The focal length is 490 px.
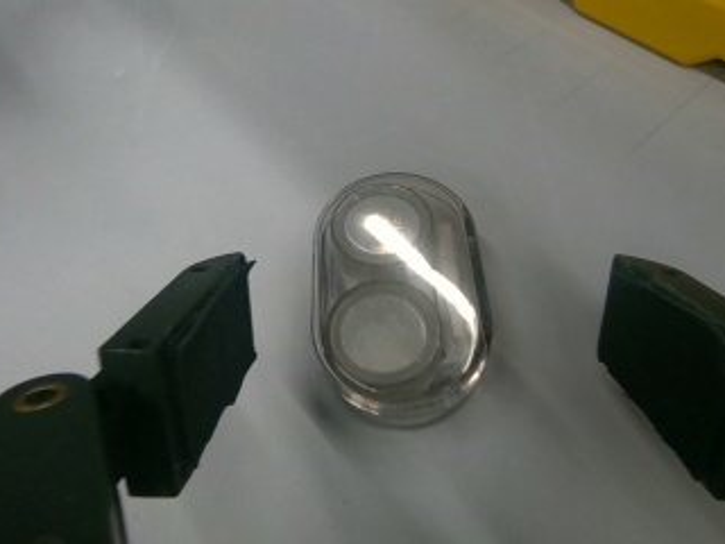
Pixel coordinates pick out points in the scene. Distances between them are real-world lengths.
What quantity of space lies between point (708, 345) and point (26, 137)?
0.669 feet

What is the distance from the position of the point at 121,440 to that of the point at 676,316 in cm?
8.3

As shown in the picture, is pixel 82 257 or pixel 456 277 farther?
pixel 82 257

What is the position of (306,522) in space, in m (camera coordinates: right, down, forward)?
(-0.012, 0.054, 0.105)

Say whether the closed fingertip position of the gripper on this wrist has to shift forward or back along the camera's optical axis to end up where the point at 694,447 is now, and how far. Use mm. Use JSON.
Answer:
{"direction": "back", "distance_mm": 41}

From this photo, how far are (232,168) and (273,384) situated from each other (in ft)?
0.245

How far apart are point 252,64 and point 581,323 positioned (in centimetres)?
14.8

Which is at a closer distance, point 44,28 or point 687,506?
point 687,506

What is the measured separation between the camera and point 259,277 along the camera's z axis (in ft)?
0.454

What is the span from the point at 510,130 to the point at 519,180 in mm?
22

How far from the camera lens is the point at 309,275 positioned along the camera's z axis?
0.452ft

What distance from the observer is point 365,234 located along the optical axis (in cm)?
12.2

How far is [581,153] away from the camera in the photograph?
0.155 m

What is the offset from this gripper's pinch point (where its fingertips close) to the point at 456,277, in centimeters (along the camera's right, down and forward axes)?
(0.7, -0.7, 0.1)

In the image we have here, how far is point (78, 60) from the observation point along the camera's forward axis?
0.195 meters

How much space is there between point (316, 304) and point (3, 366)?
8.3 centimetres

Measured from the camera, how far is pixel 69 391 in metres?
0.064

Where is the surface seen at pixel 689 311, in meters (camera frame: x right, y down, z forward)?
(0.050, 0.006, 0.072)

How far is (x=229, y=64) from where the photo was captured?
0.618ft

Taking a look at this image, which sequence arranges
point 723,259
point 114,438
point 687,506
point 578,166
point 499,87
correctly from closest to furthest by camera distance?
point 114,438 → point 687,506 → point 723,259 → point 578,166 → point 499,87

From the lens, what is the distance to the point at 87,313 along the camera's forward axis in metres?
0.136

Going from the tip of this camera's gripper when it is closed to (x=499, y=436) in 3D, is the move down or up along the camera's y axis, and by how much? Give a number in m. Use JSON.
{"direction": "down", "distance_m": 0.029}

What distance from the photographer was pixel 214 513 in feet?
0.352

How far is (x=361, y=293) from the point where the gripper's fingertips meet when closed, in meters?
0.015

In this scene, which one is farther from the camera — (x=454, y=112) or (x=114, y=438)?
(x=454, y=112)

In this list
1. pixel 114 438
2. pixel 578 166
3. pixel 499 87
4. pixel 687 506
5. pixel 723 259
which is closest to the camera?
pixel 114 438

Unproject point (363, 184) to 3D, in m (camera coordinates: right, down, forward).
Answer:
(0.000, -0.023, 0.130)
